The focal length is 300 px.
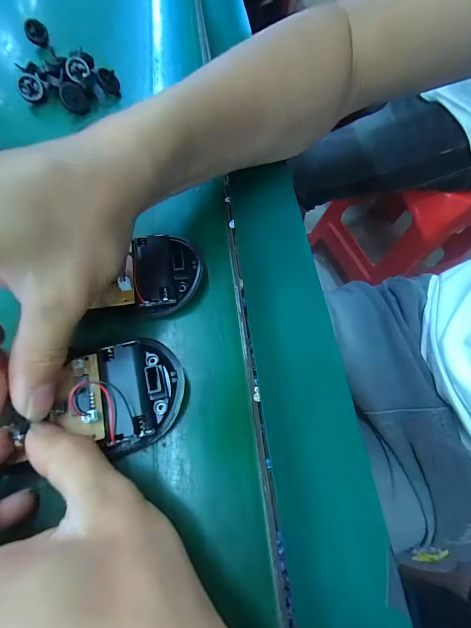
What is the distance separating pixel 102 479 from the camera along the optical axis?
0.114 m

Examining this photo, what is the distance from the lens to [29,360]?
0.409 feet

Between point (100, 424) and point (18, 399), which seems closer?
point (18, 399)

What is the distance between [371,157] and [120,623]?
697mm

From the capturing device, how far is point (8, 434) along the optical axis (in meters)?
0.133

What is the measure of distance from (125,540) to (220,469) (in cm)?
6.5

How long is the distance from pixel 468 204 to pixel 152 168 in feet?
2.611

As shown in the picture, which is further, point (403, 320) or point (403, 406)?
point (403, 320)

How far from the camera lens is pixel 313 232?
3.616 feet

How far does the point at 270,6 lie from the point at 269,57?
1687mm

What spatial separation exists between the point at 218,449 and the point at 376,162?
635 millimetres

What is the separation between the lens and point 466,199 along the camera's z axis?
0.659 m

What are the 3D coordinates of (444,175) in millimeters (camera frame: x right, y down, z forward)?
(425, -282, 599)

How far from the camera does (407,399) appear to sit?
1.122 ft

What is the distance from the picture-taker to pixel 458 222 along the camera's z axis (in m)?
0.696

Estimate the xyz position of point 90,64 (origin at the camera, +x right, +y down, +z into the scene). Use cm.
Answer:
(-13.5, -23.2, 27.4)

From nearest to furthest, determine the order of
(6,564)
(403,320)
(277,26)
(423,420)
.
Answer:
1. (6,564)
2. (277,26)
3. (423,420)
4. (403,320)

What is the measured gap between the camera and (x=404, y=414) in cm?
33.7

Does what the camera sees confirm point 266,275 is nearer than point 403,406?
Yes

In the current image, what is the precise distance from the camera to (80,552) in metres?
0.091

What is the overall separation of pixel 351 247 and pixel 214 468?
0.886 meters

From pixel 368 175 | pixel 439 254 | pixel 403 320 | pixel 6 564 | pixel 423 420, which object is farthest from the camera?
pixel 439 254

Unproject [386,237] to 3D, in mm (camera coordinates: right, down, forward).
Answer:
(624, -317, 1217)
